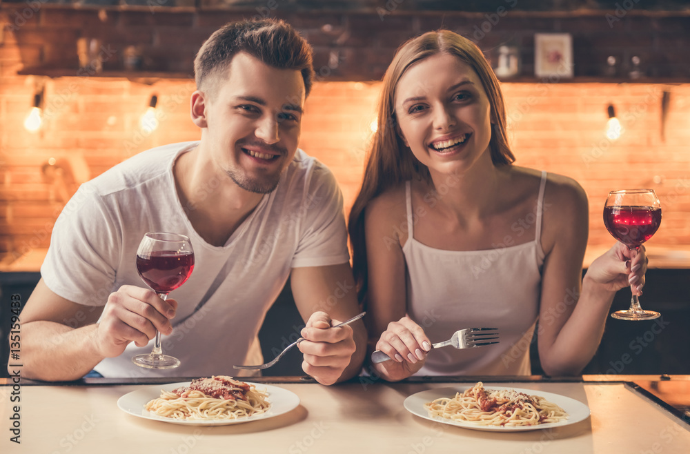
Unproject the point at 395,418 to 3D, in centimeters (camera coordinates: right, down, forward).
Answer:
(10, 37, 117)

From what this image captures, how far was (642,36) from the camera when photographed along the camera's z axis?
4.09 m

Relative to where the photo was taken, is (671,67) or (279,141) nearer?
(279,141)

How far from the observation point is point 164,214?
1.68m

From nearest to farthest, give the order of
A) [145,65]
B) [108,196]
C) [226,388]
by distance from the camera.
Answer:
1. [226,388]
2. [108,196]
3. [145,65]

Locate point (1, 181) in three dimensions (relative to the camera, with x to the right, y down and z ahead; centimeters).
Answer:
(-233, -31, 407)

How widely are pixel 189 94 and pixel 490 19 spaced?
2.07m

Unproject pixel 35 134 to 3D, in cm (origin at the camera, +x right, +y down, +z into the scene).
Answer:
(-209, -63, 406)

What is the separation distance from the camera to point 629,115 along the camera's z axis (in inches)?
164

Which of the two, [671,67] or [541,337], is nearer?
[541,337]

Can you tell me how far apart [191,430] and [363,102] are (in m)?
3.33

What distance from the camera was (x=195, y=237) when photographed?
1.69m

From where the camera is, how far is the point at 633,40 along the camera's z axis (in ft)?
13.4

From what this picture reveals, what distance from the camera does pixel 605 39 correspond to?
407 cm

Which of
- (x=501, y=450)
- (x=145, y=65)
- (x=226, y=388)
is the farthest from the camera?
(x=145, y=65)

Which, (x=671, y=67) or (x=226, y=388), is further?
(x=671, y=67)

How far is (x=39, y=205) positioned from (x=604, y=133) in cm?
390

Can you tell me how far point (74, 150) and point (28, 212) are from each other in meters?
0.52

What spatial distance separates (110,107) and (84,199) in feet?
8.99

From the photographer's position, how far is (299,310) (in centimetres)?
180

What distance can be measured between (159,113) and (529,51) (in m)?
2.54

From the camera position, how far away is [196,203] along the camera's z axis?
5.72ft

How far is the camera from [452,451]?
3.33 feet
